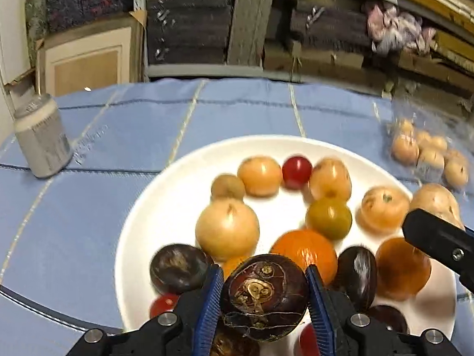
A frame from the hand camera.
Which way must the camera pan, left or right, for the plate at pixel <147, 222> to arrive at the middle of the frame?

left

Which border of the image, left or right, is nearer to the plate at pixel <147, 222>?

left

